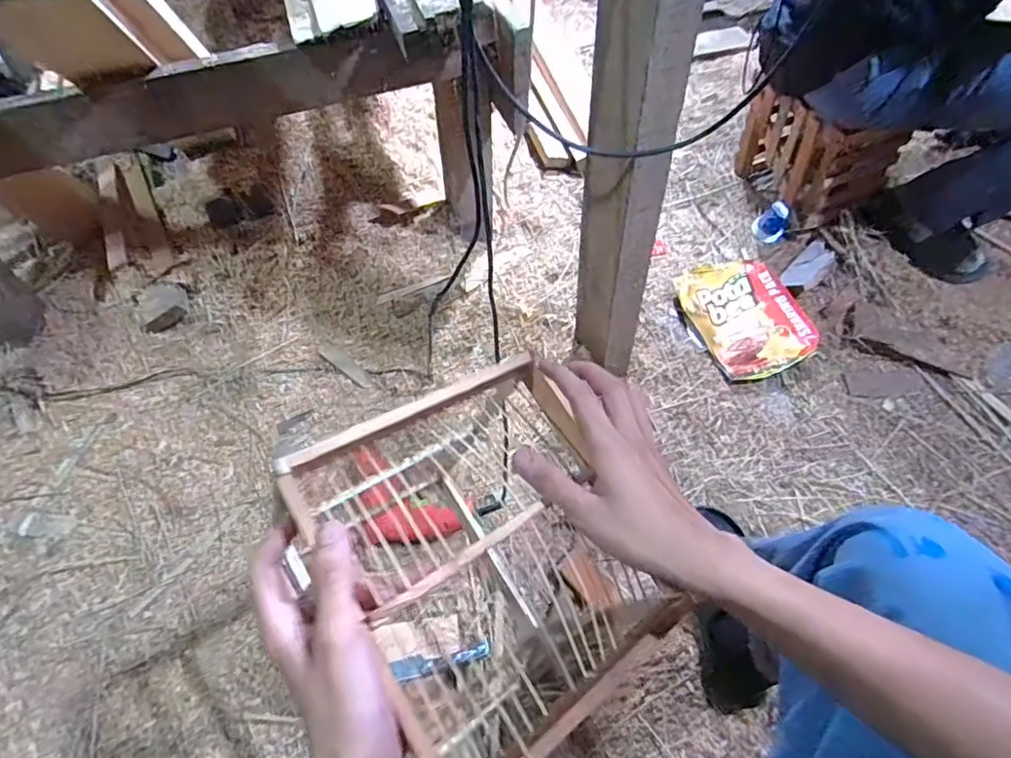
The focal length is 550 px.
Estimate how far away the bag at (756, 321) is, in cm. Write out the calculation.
Edges: (702, 266), (780, 373)
Actual size ~ 27.8 cm
Size in the image = sqrt((780 - 702)**2 + (373 - 266)**2) = 132 px
Depth = focal length * actual size / size in the image = 550 * 27.8 / 132 = 115.8 cm
